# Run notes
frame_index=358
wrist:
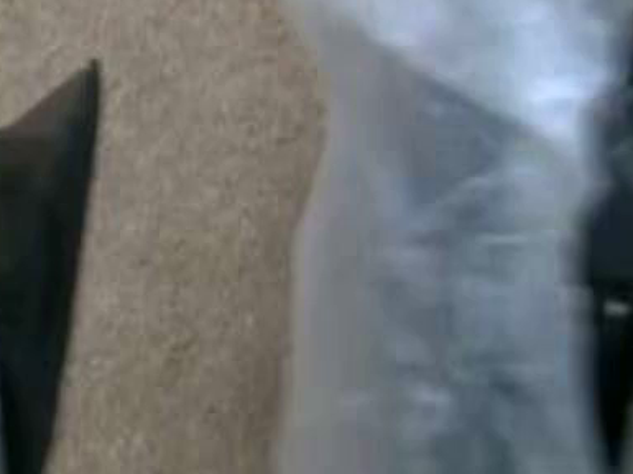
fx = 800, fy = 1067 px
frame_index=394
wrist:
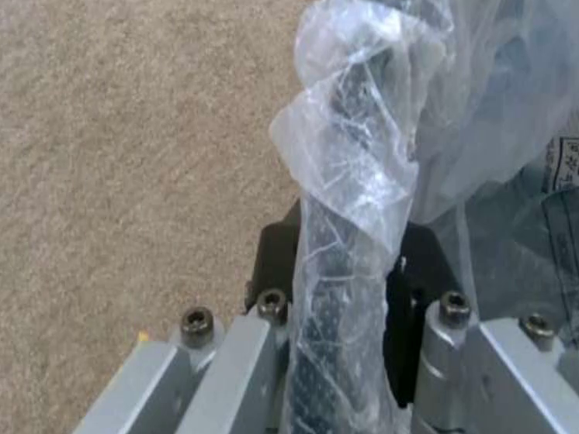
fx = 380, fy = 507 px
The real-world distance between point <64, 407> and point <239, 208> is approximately 17 centimetres.
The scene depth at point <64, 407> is 28 centimetres.
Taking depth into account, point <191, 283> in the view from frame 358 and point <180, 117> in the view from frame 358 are 5 centimetres apart.
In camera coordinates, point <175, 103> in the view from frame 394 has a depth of 33 centimetres.
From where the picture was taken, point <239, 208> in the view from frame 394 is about 31 centimetres away.
